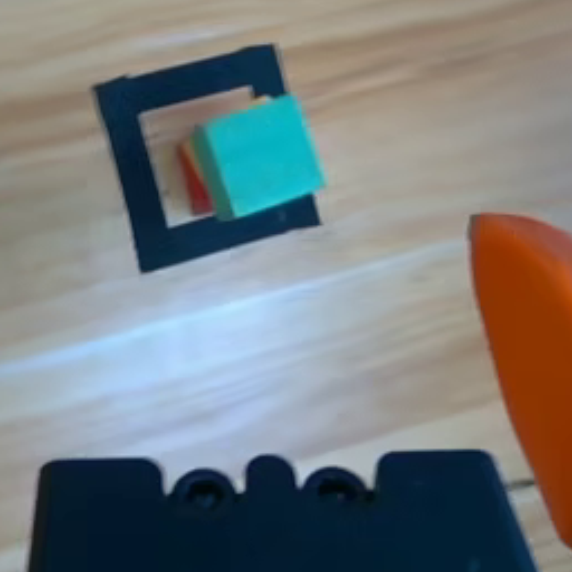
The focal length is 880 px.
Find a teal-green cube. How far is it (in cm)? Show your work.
Position in the image: (255, 155)
Edges: (241, 111), (273, 207)
Apparent size = √((273 - 241)² + (207 - 111)²) = 101 px
Physical size ≈ 4.5 cm
Depth = focal length · physical size / apparent size = 880 · 4.5 / 101 = 39.2 cm
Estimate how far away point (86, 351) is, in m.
0.46
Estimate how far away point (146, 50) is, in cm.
47.0
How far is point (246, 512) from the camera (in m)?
0.07
